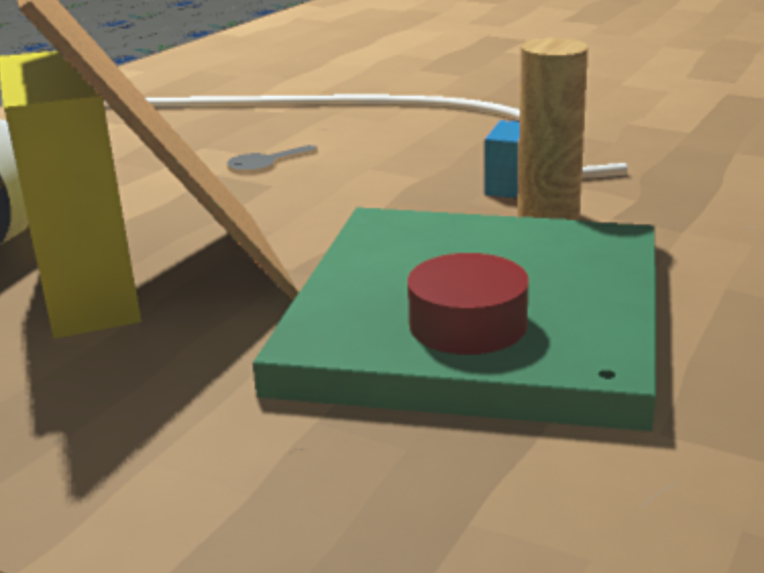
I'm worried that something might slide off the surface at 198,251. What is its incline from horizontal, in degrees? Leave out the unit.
0
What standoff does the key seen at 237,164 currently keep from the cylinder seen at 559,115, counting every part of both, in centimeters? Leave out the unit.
14.2
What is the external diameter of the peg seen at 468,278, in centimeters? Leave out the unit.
4.4
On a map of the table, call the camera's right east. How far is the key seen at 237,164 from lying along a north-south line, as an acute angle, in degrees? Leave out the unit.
48
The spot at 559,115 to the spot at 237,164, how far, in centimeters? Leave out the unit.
19.5
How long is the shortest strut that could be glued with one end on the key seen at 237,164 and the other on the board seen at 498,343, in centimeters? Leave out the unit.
10.1
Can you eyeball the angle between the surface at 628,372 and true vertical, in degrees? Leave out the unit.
90
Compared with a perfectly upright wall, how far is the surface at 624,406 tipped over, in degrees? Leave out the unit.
0
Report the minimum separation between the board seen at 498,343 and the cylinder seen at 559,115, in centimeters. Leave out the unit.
1.9
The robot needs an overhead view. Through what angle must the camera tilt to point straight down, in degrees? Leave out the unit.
63
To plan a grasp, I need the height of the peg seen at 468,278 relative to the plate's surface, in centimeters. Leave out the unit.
1.9
